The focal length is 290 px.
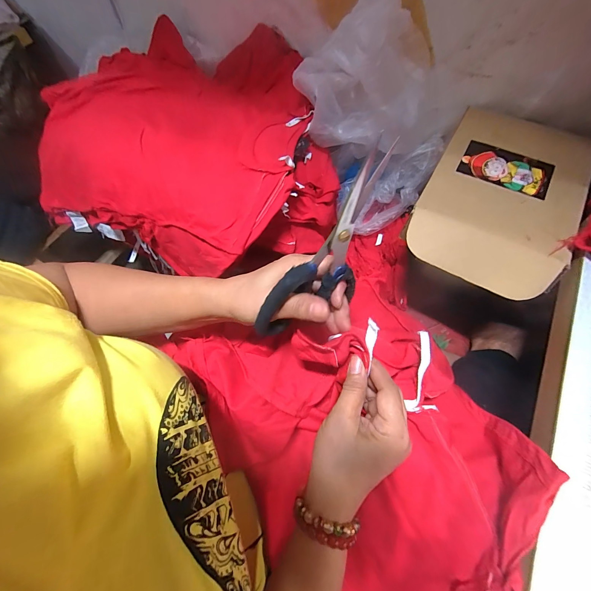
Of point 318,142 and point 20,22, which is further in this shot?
point 20,22

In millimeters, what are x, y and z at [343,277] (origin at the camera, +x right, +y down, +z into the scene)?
(41, -16, 256)

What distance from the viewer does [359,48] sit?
41.0 centimetres

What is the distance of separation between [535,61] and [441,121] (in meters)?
0.14

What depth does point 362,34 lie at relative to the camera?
0.40 meters

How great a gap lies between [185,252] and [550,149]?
0.61 metres

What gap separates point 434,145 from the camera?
50.5cm

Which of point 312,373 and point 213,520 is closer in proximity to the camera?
point 213,520

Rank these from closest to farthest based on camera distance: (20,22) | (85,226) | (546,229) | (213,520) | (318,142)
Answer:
(213,520) < (546,229) < (318,142) < (85,226) < (20,22)

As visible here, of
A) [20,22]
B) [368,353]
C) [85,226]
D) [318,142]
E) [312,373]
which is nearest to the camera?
[368,353]

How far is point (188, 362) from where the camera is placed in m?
0.34

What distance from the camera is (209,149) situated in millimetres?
488

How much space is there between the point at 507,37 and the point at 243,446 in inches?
26.81

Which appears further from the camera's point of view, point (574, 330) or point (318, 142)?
point (318, 142)

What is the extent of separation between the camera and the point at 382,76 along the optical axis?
418 millimetres

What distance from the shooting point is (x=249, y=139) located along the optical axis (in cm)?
48.6

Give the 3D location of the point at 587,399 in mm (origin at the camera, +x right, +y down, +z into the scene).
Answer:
(289, 103, 297)

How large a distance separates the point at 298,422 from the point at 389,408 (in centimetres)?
13.6

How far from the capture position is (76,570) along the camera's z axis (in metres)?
0.15

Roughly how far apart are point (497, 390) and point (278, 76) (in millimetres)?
706

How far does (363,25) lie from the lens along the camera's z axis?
15.48 inches

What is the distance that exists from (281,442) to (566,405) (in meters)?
0.29

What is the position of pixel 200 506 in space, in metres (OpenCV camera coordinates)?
(-0.065, 0.142, 0.195)
